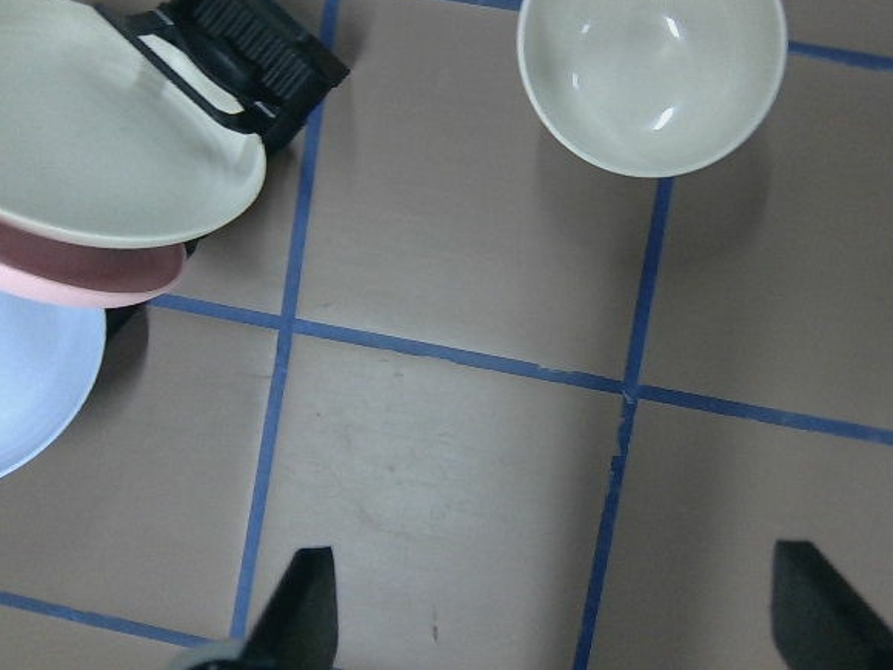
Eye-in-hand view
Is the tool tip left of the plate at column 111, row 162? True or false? False
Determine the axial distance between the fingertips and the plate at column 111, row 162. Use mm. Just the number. 263
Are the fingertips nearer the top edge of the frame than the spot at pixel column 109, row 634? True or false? True
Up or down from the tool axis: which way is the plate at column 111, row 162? up
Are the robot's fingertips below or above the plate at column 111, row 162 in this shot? Below
